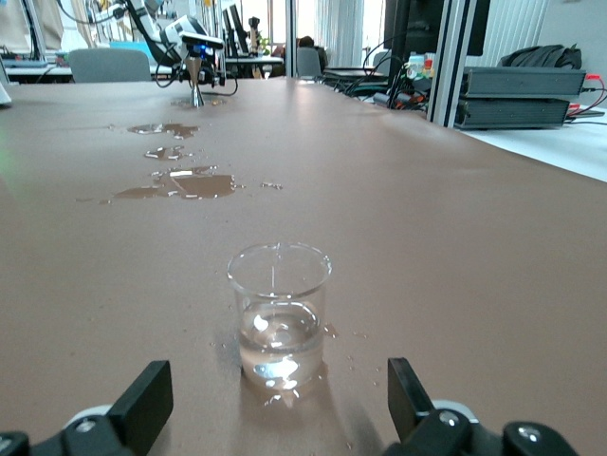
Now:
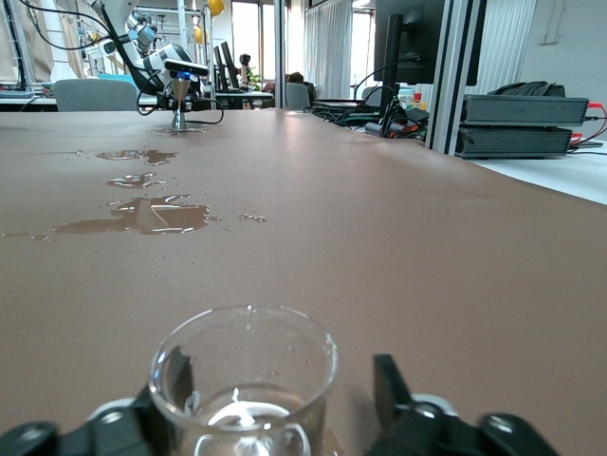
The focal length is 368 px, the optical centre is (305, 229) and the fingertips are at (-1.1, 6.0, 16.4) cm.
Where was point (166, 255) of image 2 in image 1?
[205, 215]
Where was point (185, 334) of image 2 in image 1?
[235, 263]
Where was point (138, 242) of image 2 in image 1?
[181, 205]
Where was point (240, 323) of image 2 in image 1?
[271, 255]
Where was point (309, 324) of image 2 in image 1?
[315, 252]
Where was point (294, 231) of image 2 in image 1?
[307, 196]
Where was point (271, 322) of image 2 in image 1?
[291, 254]
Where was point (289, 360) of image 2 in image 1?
[303, 284]
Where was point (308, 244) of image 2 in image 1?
[319, 207]
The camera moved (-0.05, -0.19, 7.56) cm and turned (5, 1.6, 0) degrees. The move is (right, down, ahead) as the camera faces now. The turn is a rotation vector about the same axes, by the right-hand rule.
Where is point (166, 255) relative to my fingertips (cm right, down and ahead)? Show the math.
Same point in image 1: (205, 215)
Lens distortion: small
With the camera's turn undone = (205, 215) rotated by (-5, -1.6, 0) degrees = (194, 247)
Parallax in x = 194 - 166 = 28 px
Pixels from centre = 194 - 305 = -111 px
Depth = (focal length * move right - pixels from centre * move ahead) / parallax = (368 * (-0.05) - (-111) * 7.56) / 28 = (-18.4 - (-839.16)) / 28 = 820.76 / 28 = 29.3 cm
Right of the camera = (x - centre x) * depth / focal length = (166 - 305) * 29.3 / 368 = -11.1 cm
Down from the camera = (y - centre y) * depth / focal length = (255 - 229) * 29.3 / 368 = 2.1 cm
From the fingertips = (right, down, depth) - fingertips = (-11.1, 2.1, 29.3) - (-1.1, 6.0, 16.4) = (-10.0, -3.9, 12.9) cm
Would the fingertips close on that exact spot? no
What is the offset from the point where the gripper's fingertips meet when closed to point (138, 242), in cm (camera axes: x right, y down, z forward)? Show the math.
Same point in image 1: (181, 205)
Lens distortion: small
With the camera's turn undone = (181, 205) rotated by (-5, -1.6, 0) degrees = (170, 237)
Parallax in x = 170 - 138 = 32 px
Pixels from centre = 170 - 305 = -135 px
Depth = (focal length * move right - pixels from centre * move ahead) / parallax = (368 * (-0.05) - (-135) * 7.56) / 32 = (-18.4 - (-1020.6)) / 32 = 1002.2 / 32 = 31.3 cm
Right of the camera = (x - centre x) * depth / focal length = (138 - 305) * 31.3 / 368 = -14.2 cm
Down from the camera = (y - centre y) * depth / focal length = (242 - 229) * 31.3 / 368 = 1.1 cm
From the fingertips = (right, down, depth) - fingertips = (-14.2, 1.1, 31.3) - (-1.1, 6.0, 16.4) = (-13.1, -4.9, 14.9) cm
Would the fingertips close on that exact spot? no
